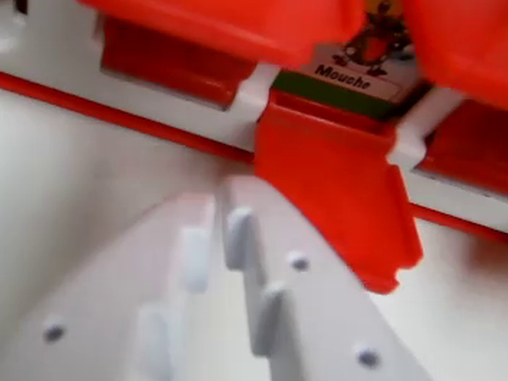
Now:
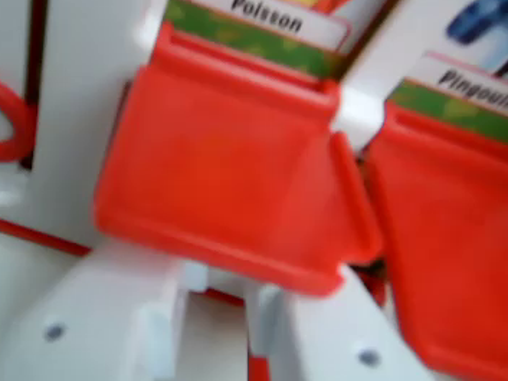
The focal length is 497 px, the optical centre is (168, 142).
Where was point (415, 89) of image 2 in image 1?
out of view
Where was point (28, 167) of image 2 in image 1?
[23, 6]
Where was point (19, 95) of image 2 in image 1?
out of view
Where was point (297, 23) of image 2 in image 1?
out of view
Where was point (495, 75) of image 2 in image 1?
out of view
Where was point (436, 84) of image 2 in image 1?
out of view
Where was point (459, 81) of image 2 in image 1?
out of view
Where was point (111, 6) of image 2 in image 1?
out of view
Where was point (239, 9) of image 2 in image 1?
out of view
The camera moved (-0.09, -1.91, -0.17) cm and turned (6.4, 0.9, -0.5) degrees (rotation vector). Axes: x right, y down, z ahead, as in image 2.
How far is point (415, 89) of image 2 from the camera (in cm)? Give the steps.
Match in image 1: out of view, so can't triangulate
Estimated depth ≈ 6.9 cm
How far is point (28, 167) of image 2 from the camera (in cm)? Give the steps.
Match in image 1: (23, 6)
Lens distortion: small
With the camera's turn undone = (23, 6) rotated by (-6.4, -0.9, 0.5) degrees = (19, 62)
Parallax in y = 62 − 167 = -105 px
Pixels from centre = 62 − 142 = -80 px
Depth = (focal length × move down − pixels from centre × move ahead) / parallax = (497 × (-1.91) − (-80) × (-0.17)) / (-105) = (-949.27 − 13.6) / (-105) = -962.87 / (-105) = 9.2 cm
